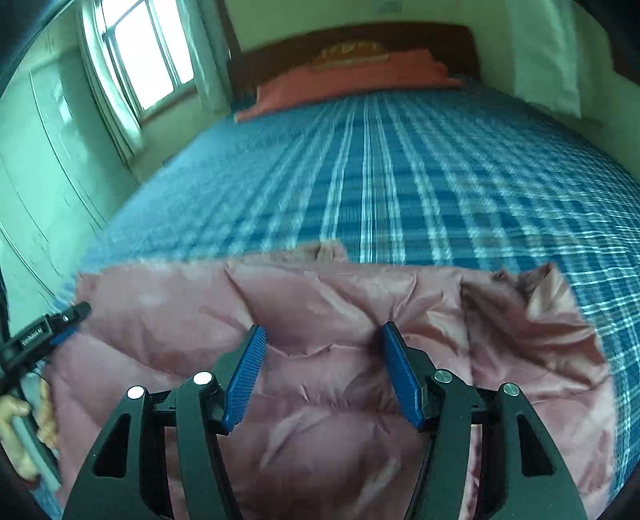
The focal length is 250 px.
Given the red pillow at (352, 80) and pixel (378, 121), return the one closer to the camera. -> pixel (378, 121)
please estimate depth for pixel (299, 440) -> 100 mm
what is distance between the red pillow at (352, 80) and pixel (441, 72) -> 397 mm
